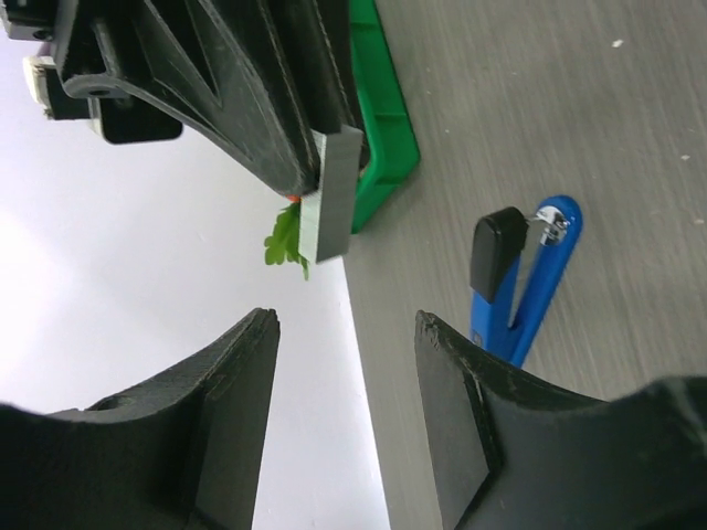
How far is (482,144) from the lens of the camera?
0.370 meters

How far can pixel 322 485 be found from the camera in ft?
2.188

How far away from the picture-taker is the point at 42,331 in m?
0.568

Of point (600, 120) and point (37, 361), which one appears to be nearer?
point (600, 120)

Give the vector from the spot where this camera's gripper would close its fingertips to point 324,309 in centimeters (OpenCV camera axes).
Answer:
(-4.7, 5.1, 56.5)

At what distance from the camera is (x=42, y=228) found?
588 millimetres

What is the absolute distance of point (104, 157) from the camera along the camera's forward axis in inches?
24.84

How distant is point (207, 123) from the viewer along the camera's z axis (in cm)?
12.3

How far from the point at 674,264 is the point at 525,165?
0.128 m

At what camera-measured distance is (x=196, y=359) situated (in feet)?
0.325

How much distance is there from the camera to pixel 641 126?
24.3 centimetres

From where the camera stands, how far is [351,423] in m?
0.700

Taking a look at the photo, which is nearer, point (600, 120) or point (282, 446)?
point (600, 120)

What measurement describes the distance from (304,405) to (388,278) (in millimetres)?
260

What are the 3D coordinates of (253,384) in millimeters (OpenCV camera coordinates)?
(-26, 30, 111)

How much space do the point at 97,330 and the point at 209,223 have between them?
8.51 inches

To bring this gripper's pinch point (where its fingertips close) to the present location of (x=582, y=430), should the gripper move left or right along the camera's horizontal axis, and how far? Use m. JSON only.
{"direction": "right", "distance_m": 0.027}

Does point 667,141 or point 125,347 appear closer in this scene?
point 667,141

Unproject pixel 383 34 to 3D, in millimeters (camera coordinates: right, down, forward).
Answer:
(34, -270, 501)

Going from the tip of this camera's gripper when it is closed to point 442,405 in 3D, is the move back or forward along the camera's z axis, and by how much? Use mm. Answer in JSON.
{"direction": "back", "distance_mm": 43}

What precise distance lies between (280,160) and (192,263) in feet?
1.942

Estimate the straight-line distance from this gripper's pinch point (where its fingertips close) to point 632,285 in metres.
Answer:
0.203

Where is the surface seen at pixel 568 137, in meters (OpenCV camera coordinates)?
(0.143, -0.087, 0.288)

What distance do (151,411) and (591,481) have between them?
0.057 meters

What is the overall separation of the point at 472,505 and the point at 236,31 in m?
0.111

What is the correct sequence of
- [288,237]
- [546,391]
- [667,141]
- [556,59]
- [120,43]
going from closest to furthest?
[546,391] < [120,43] < [667,141] < [556,59] < [288,237]

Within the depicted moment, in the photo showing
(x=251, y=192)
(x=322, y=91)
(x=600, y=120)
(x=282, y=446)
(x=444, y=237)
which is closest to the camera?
(x=322, y=91)
